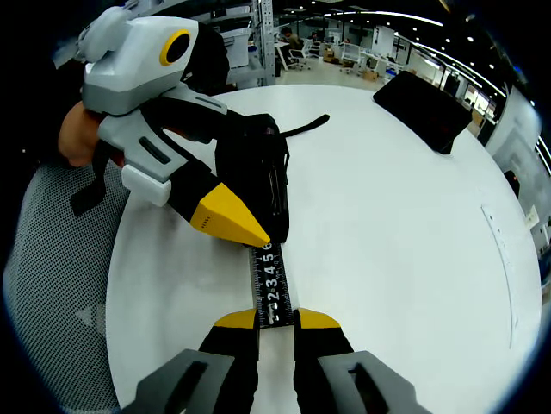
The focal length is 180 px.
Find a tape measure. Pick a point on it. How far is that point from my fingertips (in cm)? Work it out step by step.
Where the fingertips would meet: pixel (281, 301), depth: about 12.5 cm
Tape measure: pixel (274, 308), depth: about 10.4 cm
Forward = object depth - fingertip depth = 10.4 - 12.5 = -2.1 cm
Right of the fingertips: about -0.5 cm
Down from the fingertips: about -0.6 cm
Straight-line distance = sqrt(forward^2 + right^2 + down^2) = sqrt((-2.1)^2 + (-0.5)^2 + (-0.6)^2) = 2.2 cm
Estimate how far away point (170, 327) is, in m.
0.118
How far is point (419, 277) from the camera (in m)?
0.129
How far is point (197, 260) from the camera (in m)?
0.152
